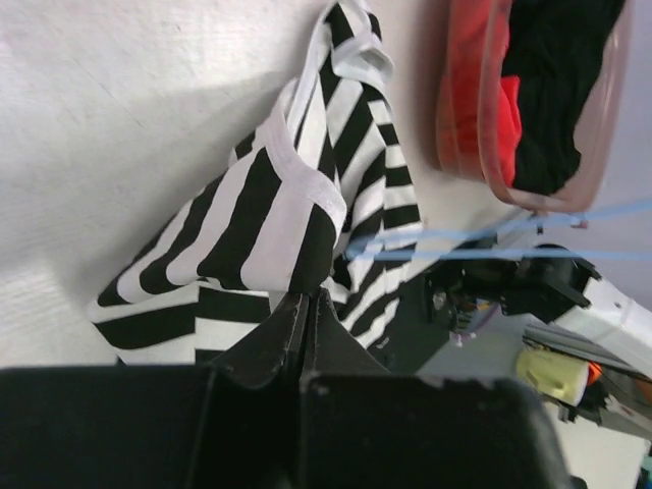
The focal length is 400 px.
<question>The surface at <109, 56> to the surface at <130, 83>, how far?</question>
<answer>It comes to 1.6 centimeters.</answer>
<question>does the camera sit more than 20 centimeters from the surface at <477, 132>
Write 1 for yes and 0 for no.</question>
<answer>1</answer>
<question>By what amount is the surface at <579, 376> deeper than the surface at <578, 165>?</question>
<answer>Something like 17.3 centimeters.</answer>
<question>What distance separates the surface at <130, 83> from the camera?</question>
<answer>23.1 centimeters.</answer>
<question>Along the viewing direction, how far away is the surface at <539, 261>?</question>
<answer>Close to 47.9 centimeters.</answer>
